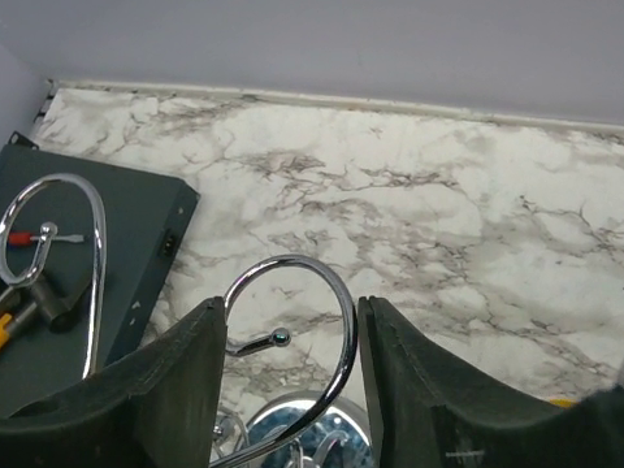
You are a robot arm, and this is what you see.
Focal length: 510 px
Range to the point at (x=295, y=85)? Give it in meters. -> 0.607 m.
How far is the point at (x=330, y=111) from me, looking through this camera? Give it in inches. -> 23.2 in.
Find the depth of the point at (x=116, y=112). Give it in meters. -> 0.689 m.
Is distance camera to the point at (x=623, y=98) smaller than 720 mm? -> Yes.
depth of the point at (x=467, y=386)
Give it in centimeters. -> 8.1 cm.
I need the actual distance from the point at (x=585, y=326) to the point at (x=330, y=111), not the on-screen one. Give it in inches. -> 13.6 in.
